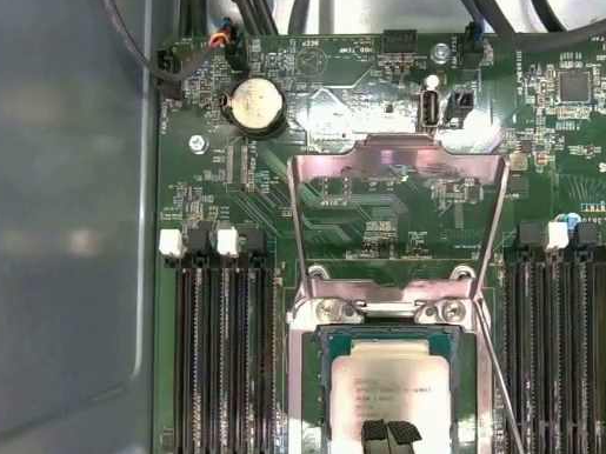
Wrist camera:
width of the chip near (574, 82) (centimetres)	1.2
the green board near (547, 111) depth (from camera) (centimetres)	18.0
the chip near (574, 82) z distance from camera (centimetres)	18.0
